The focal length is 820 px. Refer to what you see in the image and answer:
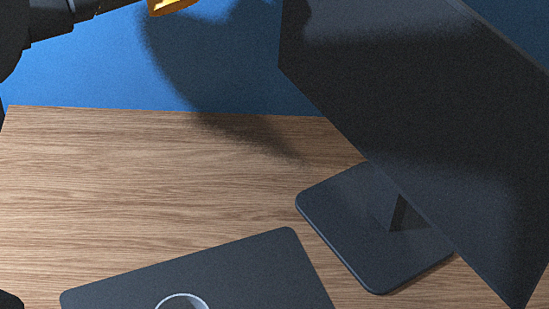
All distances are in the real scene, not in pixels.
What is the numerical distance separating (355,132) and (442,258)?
22.9cm

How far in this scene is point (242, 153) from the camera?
4.454ft

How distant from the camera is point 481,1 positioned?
49.18 inches

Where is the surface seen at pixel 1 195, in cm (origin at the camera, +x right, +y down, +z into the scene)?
(-41.8, 6.2, 127.0)

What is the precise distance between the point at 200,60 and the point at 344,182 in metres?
0.304

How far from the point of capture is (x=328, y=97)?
122.8cm

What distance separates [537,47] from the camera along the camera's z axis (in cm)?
131.5

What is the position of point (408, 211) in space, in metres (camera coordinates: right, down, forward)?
(0.209, 0.089, 1.281)

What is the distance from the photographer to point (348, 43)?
1127 millimetres

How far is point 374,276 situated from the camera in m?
1.194

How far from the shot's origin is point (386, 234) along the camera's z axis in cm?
124.8

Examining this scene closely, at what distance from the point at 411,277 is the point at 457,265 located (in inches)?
3.19

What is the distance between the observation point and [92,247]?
1213 millimetres

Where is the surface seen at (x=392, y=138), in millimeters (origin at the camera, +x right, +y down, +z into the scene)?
(162, -22, 1123)

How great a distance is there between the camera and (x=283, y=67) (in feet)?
4.310
